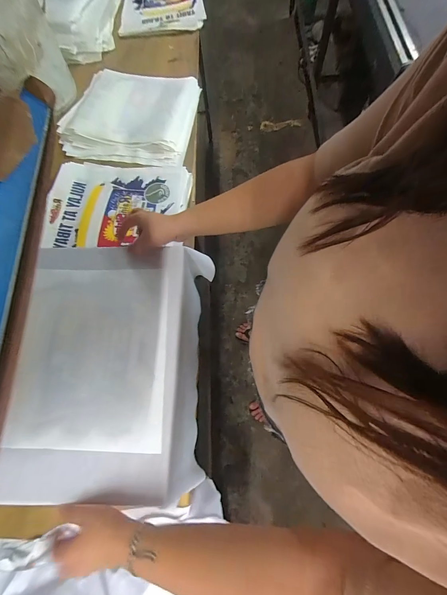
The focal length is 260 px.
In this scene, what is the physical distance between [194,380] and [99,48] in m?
1.19

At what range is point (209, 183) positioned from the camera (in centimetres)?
162.1

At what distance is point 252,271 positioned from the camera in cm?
150.3

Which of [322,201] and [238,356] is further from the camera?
[238,356]

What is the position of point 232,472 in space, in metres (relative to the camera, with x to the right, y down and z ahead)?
(0.042, 0.784, 1.169)

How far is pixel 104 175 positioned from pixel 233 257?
829 mm

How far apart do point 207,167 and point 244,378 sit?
128.4 centimetres

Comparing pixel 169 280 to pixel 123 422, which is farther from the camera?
pixel 169 280

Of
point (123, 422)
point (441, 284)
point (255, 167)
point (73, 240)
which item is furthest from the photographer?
point (255, 167)

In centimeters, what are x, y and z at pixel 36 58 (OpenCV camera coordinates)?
(-53.5, -68.6, 74.9)

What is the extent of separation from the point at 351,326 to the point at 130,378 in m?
0.37

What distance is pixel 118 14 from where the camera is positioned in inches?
41.07

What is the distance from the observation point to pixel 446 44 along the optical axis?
177 millimetres

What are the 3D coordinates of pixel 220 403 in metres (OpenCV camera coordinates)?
(-0.017, 0.520, 1.284)

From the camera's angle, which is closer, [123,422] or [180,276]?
[123,422]

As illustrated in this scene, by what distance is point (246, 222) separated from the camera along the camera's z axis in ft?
1.39

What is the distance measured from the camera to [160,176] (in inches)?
29.75

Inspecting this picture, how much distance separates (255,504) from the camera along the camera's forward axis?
3.715ft

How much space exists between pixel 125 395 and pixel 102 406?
0.04 metres

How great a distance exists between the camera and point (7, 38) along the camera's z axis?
0.67 metres

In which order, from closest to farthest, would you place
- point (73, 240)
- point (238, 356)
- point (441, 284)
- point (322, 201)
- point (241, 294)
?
point (441, 284), point (322, 201), point (73, 240), point (238, 356), point (241, 294)

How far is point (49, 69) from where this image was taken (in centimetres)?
79.9

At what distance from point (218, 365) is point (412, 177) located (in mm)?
1219
